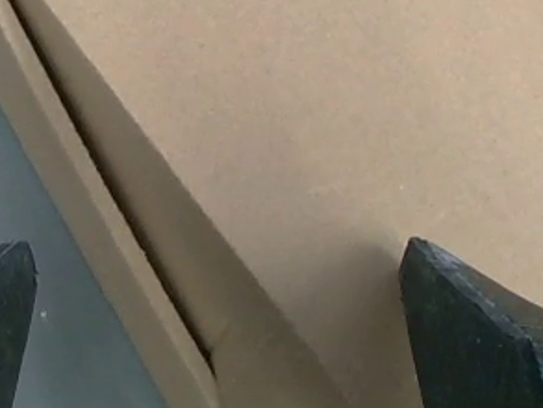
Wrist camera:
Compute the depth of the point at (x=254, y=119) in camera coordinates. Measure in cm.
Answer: About 16.7 cm.
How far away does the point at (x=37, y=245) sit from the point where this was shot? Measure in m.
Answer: About 0.237 m.
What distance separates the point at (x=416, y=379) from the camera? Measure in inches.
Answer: About 6.1 in.
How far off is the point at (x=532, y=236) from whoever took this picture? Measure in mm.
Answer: About 176 mm.
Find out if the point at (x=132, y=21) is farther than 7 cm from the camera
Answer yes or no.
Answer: Yes.
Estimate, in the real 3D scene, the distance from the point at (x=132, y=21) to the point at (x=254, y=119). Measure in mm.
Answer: About 37 mm.
